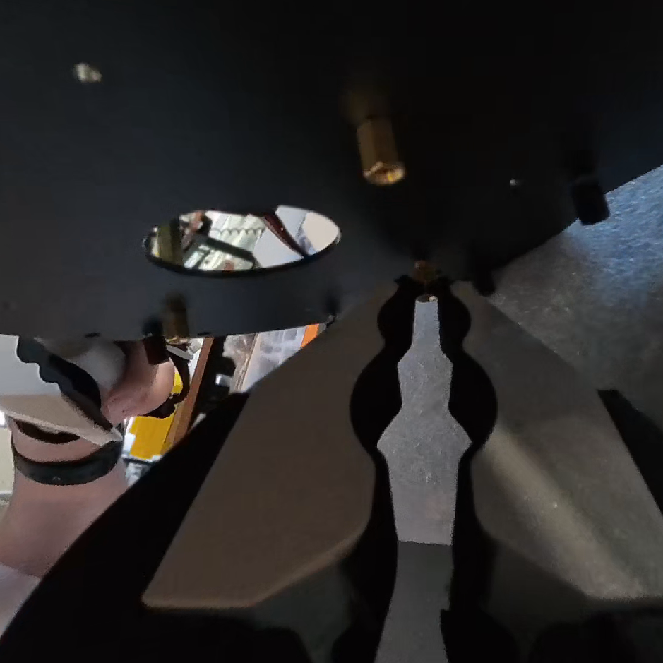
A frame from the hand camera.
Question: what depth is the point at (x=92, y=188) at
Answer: 9.8 cm

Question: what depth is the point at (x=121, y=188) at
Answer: 9.9 cm

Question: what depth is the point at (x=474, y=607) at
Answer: 13.4 cm

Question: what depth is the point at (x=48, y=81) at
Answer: 7.3 cm

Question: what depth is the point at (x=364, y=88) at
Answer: 7.7 cm

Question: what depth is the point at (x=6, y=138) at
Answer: 8.3 cm

